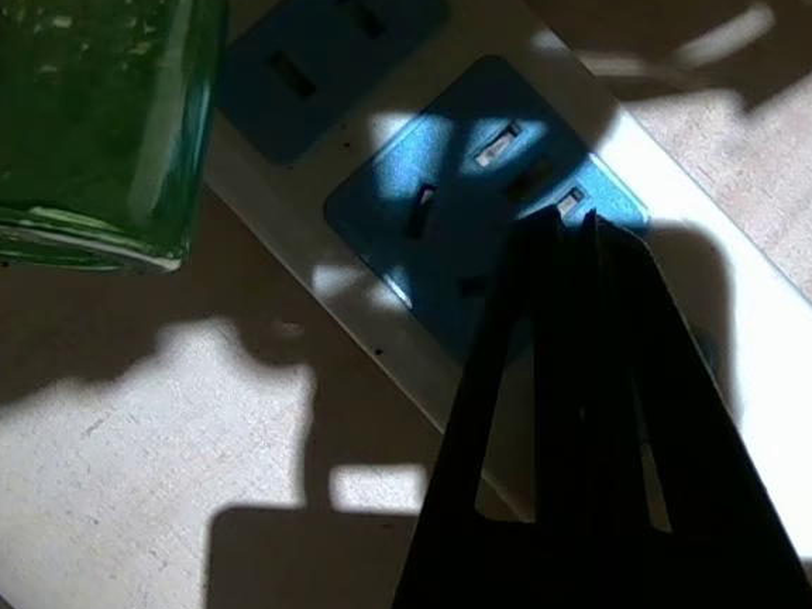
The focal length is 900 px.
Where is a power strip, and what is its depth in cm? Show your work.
Position in the image: (795, 389)
Edges: (377, 361), (630, 118)
Span in pixels = √((630 - 377)² + (361 - 118)²) = 351 px
Real span ≈ 5.2 cm
Distance from the camera = focal length × real span / span in pixels = 900 × 5.2 / 351 = 13.3 cm
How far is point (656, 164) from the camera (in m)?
0.13
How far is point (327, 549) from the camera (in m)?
0.17
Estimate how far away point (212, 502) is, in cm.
16.7
